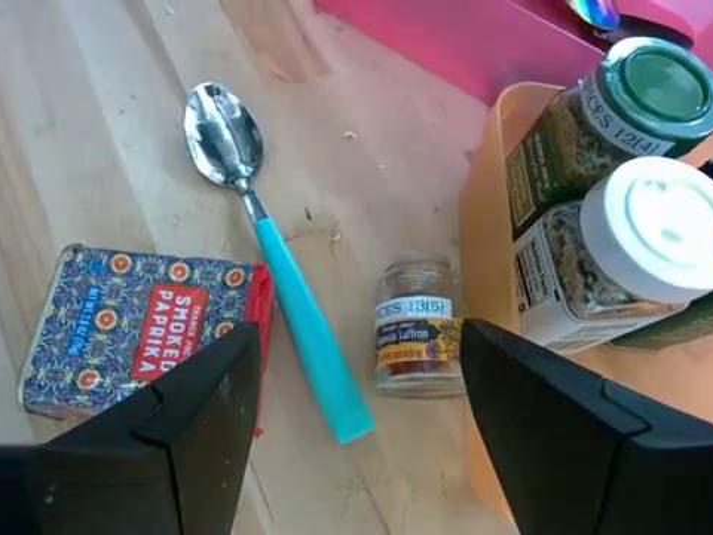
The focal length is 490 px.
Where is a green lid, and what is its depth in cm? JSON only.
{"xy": [660, 86], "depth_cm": 16.3}
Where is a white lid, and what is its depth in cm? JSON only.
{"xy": [663, 222], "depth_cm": 14.1}
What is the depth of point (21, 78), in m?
0.27
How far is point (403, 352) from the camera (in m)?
0.20
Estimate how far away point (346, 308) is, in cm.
23.7
